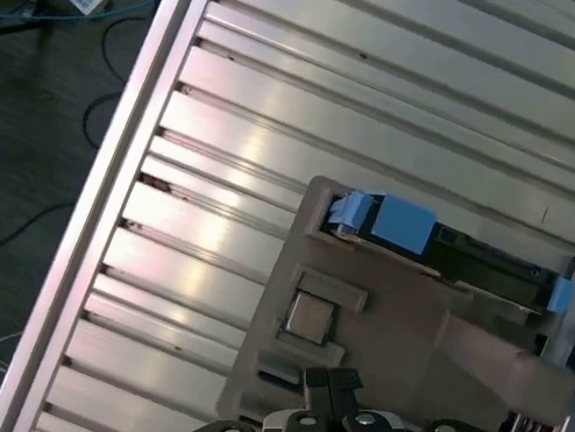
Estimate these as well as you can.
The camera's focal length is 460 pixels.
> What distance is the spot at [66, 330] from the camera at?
About 37.4 cm.
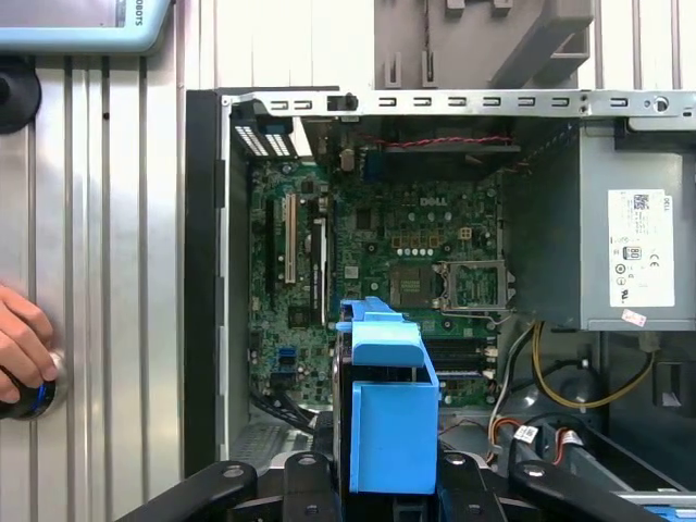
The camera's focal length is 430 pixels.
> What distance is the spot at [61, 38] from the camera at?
About 42.2 cm.
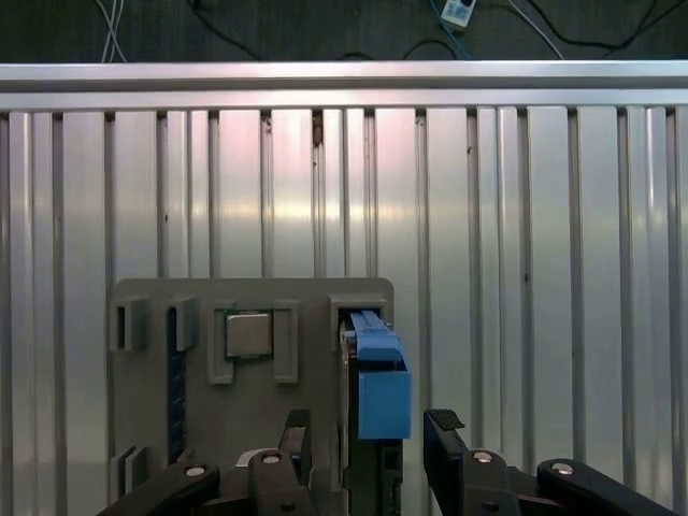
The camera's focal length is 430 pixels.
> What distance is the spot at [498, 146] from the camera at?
About 33.3 cm.
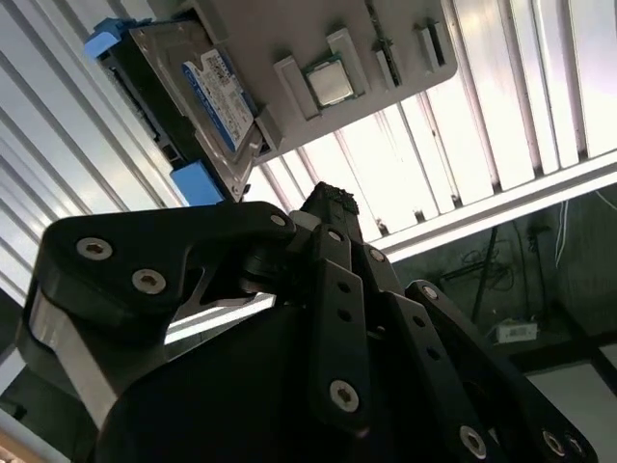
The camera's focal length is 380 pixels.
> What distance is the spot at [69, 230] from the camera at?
About 7.4 cm.
